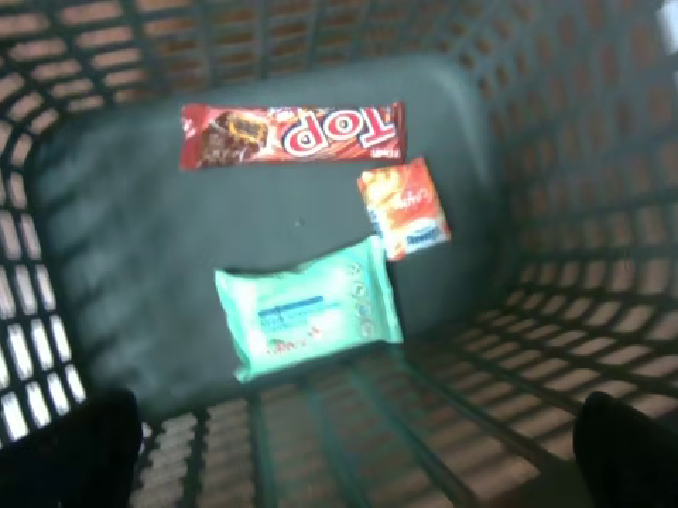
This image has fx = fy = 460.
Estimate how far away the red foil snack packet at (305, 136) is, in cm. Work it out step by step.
Physical span ~ 17.5 cm
Opposite edges: (184, 137), (404, 136)
Span in pixels = sqrt((404 - 184)**2 + (137 - 136)**2) = 220 px
Depth = focal length * physical span / span in pixels = 460 * 17.5 / 220 = 36.6 cm
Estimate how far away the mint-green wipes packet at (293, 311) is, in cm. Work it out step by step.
Physical span ~ 12.6 cm
Opposite edges: (229, 326), (392, 290)
Span in pixels = sqrt((392 - 229)**2 + (326 - 290)**2) = 167 px
Depth = focal length * physical span / span in pixels = 460 * 12.6 / 167 = 34.7 cm
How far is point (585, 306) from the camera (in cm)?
31.3
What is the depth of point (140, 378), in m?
0.337
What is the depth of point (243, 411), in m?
0.312
